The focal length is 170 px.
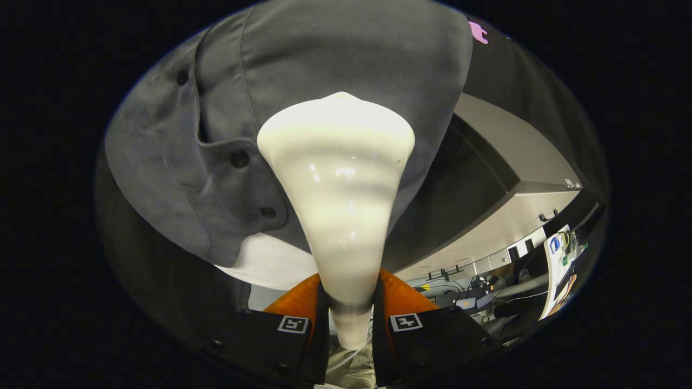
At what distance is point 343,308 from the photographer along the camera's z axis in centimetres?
10.2

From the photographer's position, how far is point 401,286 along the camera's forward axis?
0.107m

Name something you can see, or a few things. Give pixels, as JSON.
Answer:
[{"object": "pale ceiling", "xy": [519, 145]}, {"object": "gray shirt", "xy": [303, 70]}, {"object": "white steamer", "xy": [338, 188]}]

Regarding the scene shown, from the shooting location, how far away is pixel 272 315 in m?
0.064

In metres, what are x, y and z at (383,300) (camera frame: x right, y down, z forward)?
(0.021, 0.076, 0.092)

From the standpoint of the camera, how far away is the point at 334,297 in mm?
104

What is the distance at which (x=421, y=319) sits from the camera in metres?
0.060

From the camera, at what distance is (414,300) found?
8.7 centimetres

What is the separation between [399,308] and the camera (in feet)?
0.265

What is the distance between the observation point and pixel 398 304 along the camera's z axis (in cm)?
8.5
